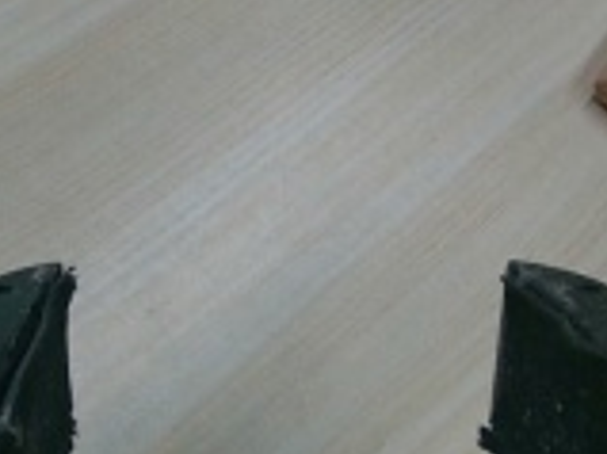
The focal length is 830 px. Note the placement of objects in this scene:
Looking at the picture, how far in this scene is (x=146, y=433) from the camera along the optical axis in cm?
14.7

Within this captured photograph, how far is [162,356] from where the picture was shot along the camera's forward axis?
0.506 feet

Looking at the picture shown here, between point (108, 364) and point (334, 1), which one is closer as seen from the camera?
point (108, 364)

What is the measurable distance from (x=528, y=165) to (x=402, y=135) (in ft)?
0.10

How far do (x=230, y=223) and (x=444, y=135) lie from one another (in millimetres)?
55

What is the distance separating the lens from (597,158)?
0.650ft

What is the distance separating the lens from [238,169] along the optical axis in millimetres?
177

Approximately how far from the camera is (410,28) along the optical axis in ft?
0.68

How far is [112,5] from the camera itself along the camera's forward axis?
7.52 inches

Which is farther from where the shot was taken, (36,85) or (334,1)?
(334,1)

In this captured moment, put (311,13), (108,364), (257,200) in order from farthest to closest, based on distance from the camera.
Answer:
(311,13), (257,200), (108,364)

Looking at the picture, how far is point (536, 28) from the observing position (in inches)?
8.42

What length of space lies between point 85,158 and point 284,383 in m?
0.06

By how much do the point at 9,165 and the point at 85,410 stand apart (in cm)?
5.4

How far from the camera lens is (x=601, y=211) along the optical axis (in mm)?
192

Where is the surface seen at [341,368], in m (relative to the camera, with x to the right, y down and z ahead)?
(0.007, 0.027, 0.161)

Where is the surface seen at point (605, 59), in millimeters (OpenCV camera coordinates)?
(73, -41, 214)

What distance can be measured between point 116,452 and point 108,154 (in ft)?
0.21

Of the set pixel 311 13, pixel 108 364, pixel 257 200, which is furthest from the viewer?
pixel 311 13

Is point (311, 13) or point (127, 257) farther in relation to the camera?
point (311, 13)

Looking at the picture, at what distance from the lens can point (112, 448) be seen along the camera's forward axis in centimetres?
14.4

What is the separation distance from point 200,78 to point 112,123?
0.076 ft

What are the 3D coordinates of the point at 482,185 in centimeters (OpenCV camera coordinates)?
(3.9, -0.9, 18.8)
